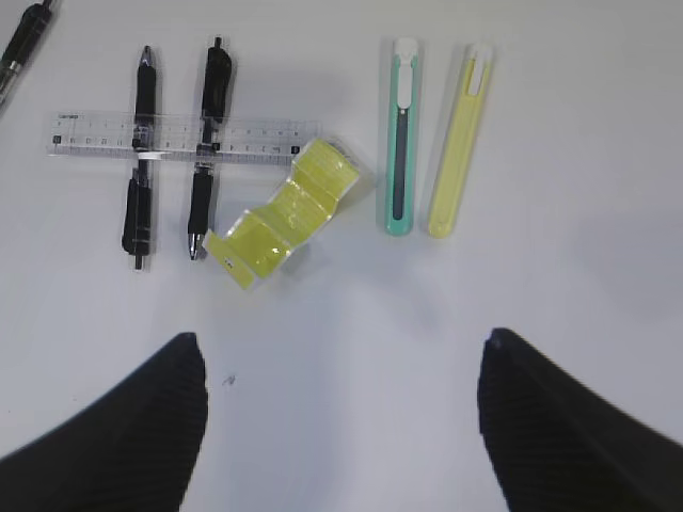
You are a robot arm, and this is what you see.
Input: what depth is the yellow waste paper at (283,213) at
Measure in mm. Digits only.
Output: 331
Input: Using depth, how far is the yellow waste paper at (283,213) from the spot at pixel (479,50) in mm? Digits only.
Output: 163
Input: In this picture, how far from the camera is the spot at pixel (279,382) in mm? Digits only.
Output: 315
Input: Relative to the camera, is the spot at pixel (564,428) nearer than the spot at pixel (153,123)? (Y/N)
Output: Y
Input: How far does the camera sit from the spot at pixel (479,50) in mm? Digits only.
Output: 336
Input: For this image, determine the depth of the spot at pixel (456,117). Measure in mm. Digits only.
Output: 331
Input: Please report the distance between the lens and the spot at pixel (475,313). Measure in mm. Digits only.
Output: 318
